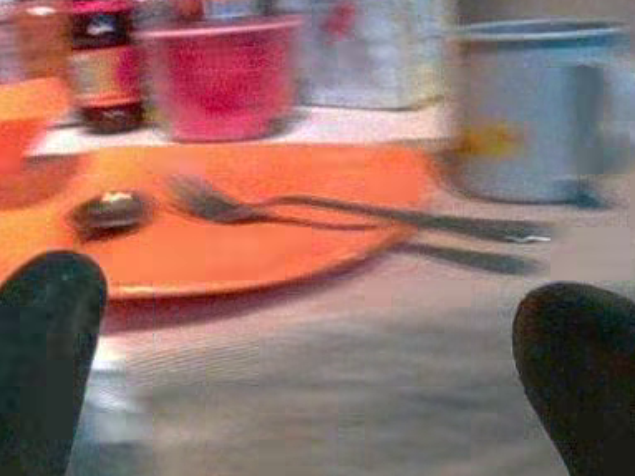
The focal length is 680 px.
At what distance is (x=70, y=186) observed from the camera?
0.366 m

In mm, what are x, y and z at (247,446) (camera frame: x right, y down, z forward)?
(-24, 74, 237)

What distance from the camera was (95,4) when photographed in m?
0.525

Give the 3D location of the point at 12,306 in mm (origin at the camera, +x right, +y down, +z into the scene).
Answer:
(-36, 8, 77)

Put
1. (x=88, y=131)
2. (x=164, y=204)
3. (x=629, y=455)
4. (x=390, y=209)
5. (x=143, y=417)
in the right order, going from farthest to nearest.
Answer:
1. (x=88, y=131)
2. (x=164, y=204)
3. (x=390, y=209)
4. (x=143, y=417)
5. (x=629, y=455)

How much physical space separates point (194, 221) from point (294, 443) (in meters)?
0.121

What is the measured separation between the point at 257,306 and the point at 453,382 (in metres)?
0.078

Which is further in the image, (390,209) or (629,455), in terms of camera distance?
(390,209)

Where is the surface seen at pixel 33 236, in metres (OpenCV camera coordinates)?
(-0.129, -0.001, 0.302)

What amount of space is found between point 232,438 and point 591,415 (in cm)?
16.9

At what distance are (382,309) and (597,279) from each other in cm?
8.3

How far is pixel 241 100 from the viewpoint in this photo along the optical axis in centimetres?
48.1

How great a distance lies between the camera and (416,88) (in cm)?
56.7

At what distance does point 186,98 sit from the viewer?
48.3 cm

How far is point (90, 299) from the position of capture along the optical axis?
88 mm

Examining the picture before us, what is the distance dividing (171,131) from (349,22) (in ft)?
0.561

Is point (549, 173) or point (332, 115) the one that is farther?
point (332, 115)

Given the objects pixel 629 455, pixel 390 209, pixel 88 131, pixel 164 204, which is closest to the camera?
pixel 629 455

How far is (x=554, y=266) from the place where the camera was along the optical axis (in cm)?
26.9

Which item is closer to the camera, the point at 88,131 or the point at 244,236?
the point at 244,236

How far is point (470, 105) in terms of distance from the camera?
12.77 inches

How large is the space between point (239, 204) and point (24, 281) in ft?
0.797

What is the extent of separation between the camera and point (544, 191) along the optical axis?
325 millimetres
